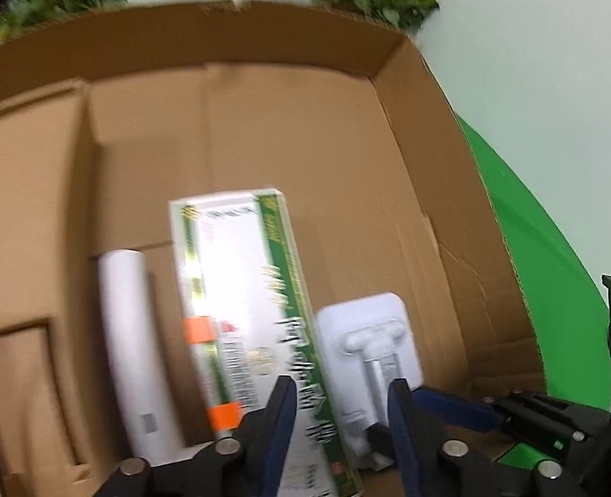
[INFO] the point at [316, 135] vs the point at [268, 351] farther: point at [316, 135]
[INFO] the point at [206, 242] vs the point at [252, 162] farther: point at [252, 162]
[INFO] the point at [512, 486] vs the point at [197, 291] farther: point at [197, 291]
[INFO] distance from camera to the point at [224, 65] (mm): 272
